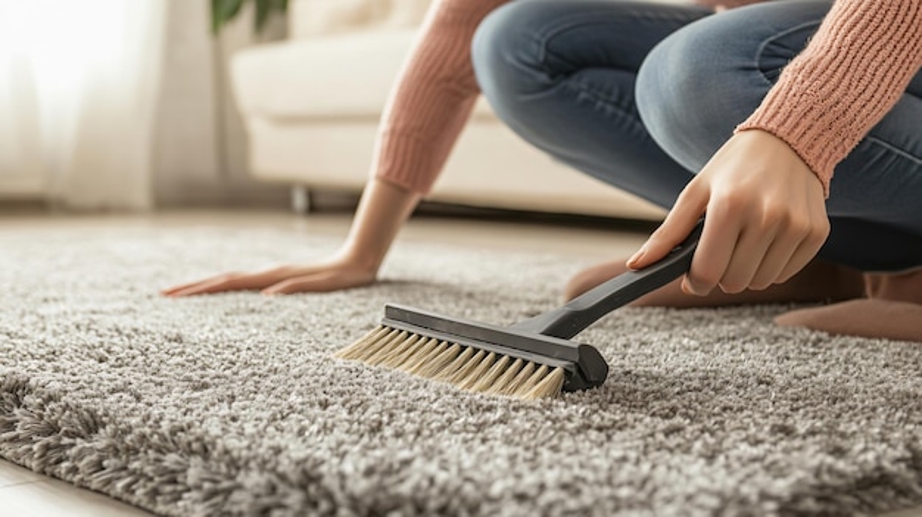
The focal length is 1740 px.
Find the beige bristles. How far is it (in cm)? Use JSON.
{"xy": [454, 364], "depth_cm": 130.1}
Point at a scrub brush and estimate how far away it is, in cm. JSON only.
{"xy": [513, 345], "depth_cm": 126.8}
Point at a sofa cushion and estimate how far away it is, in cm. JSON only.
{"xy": [324, 74], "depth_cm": 320.5}
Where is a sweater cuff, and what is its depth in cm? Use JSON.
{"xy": [794, 142], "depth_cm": 123.9}
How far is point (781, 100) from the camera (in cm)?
125.8
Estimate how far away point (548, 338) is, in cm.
124.9
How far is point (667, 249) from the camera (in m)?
1.23
